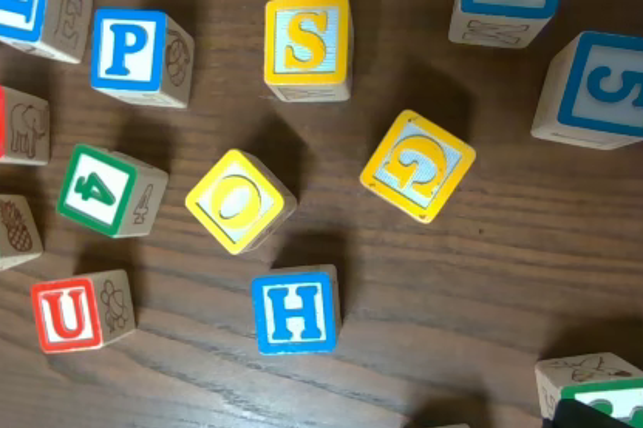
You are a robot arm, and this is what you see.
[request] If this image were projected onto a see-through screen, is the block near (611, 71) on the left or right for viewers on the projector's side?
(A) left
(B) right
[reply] B
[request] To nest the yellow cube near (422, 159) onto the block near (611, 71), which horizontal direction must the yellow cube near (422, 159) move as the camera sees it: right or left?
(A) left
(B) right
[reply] B
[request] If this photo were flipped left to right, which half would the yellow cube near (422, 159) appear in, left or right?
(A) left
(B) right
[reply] A
